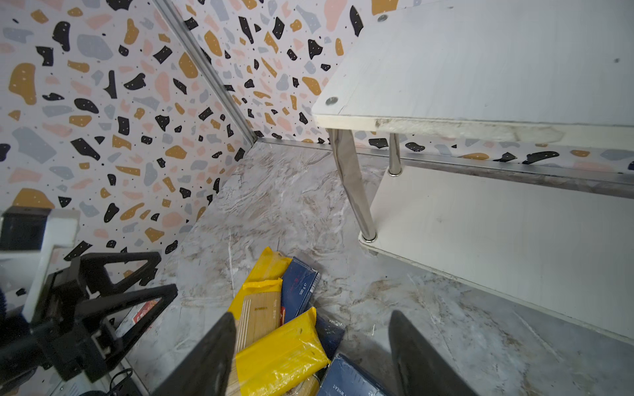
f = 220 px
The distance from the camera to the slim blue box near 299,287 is 46.2cm.
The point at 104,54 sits 54.4cm from the camera.
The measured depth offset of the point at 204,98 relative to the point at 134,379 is 25.1cm.
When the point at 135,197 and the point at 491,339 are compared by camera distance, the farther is the point at 135,197.
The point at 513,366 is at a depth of 32.1cm.
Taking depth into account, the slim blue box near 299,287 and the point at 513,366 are 35.3cm apart.
